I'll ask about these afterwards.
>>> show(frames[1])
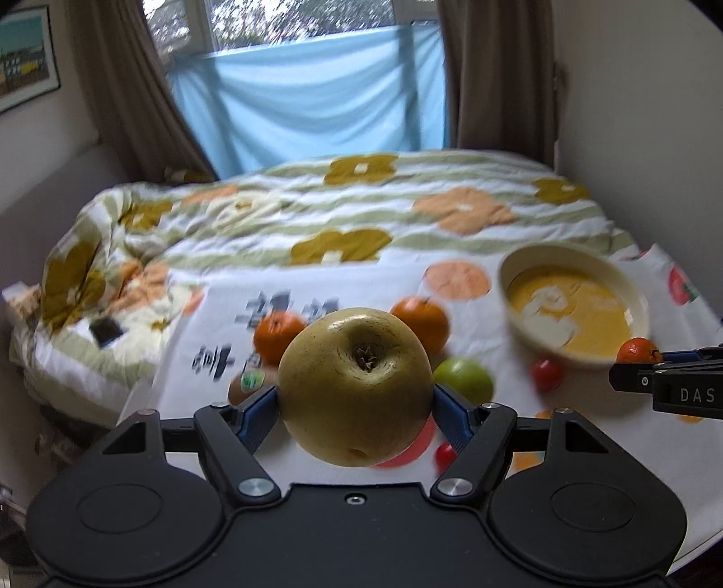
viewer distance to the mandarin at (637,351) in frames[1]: 6.2 inches.
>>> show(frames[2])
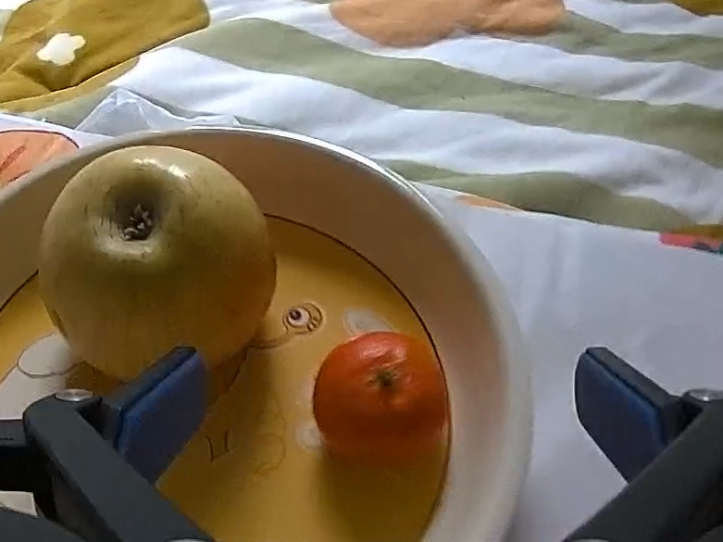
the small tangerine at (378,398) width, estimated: 1.5 inches.
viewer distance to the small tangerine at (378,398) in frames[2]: 7.0 inches.
